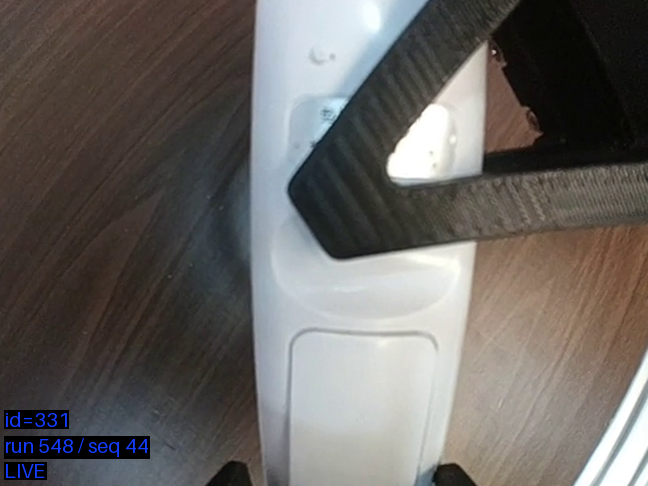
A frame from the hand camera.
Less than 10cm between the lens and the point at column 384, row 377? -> Yes
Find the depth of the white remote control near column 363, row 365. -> 7.3cm
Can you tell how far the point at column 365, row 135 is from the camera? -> 5.9cm
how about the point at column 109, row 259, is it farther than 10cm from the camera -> Yes
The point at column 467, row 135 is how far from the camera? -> 6.5cm
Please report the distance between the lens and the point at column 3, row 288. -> 18.2cm
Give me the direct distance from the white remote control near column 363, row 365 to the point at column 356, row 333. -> 0.7cm
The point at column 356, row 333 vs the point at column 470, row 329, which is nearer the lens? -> The point at column 356, row 333
